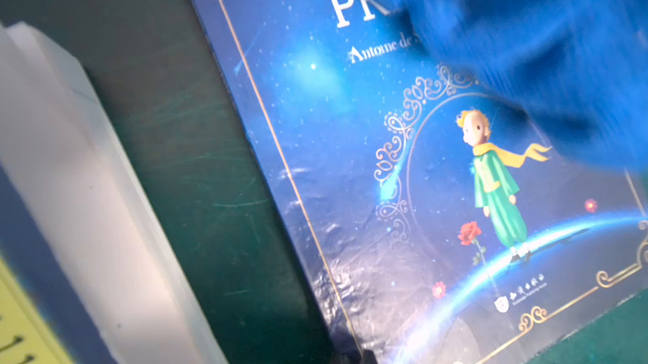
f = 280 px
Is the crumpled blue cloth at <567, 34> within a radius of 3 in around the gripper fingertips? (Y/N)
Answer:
N.
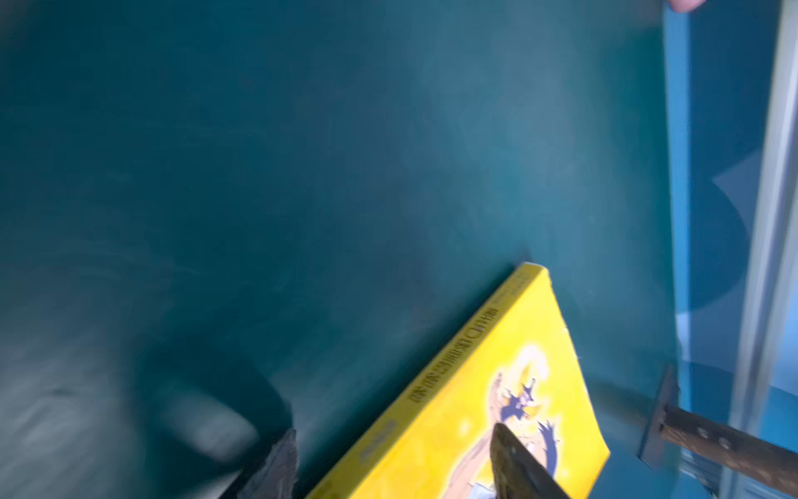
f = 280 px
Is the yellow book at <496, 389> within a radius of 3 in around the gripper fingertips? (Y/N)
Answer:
Y.
